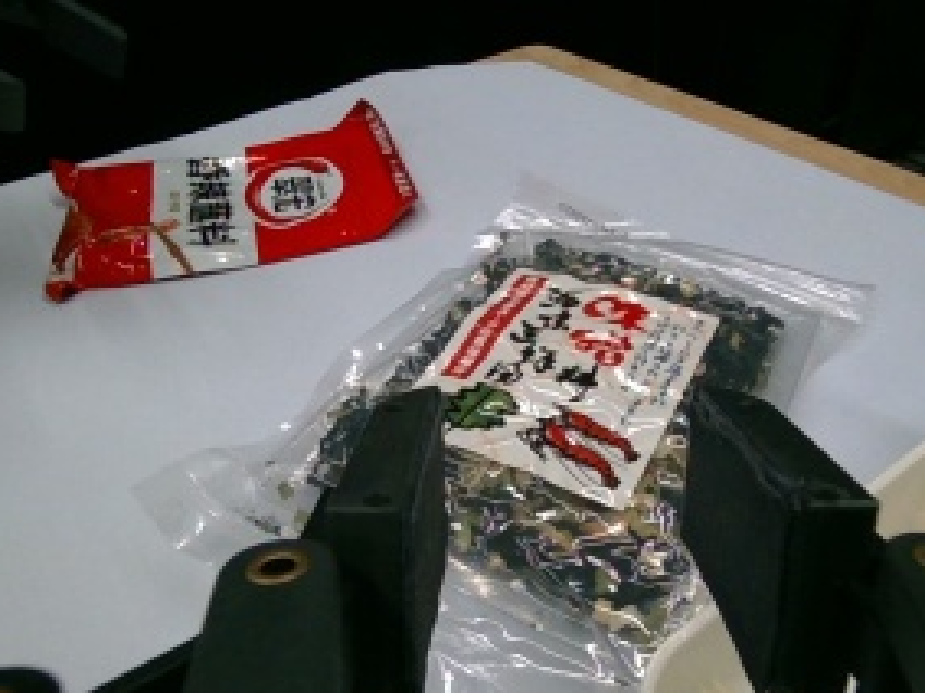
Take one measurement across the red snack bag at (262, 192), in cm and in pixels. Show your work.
Real span ≈ 20.4 cm
Opposite edges: (61, 232), (404, 165)
Span in pixels = √((404 − 61)² + (232 − 165)²) = 349 px
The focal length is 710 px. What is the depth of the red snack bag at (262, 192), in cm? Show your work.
Distance = focal length × real span ÷ span in pixels = 710 × 20.4 ÷ 349 = 41.5 cm
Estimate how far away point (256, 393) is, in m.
0.32
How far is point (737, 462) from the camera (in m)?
0.08
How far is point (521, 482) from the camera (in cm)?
24.8
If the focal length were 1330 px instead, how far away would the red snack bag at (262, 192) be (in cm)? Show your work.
Distance = focal length × real span ÷ span in pixels = 1330 × 20.4 ÷ 349 = 77.7 cm
